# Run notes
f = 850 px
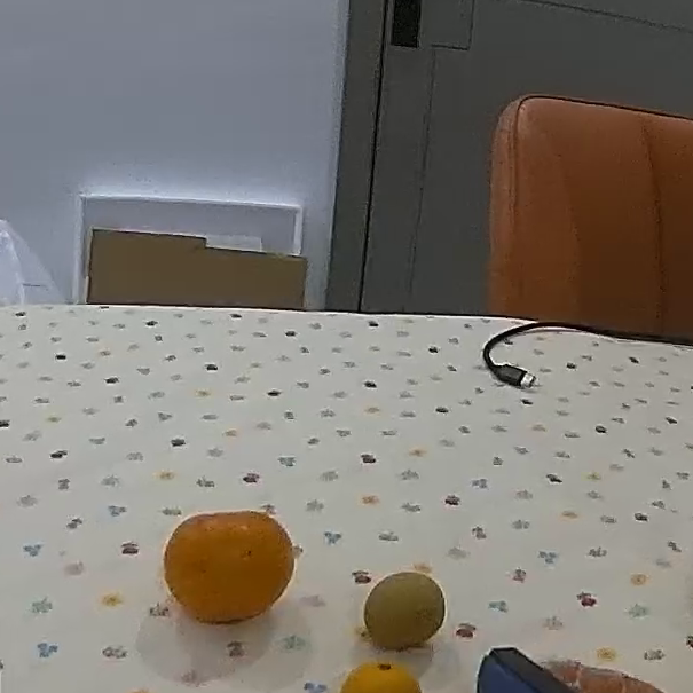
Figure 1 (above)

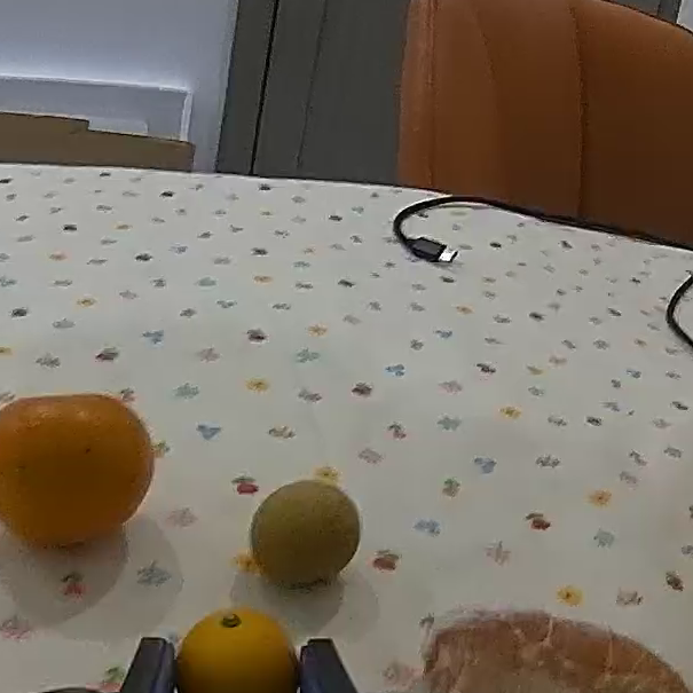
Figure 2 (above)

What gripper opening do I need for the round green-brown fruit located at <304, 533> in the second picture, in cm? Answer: 2.9 cm.
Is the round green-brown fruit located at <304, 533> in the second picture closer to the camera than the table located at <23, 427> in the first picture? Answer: Yes.
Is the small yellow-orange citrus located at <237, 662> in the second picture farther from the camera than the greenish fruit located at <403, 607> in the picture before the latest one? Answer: No.
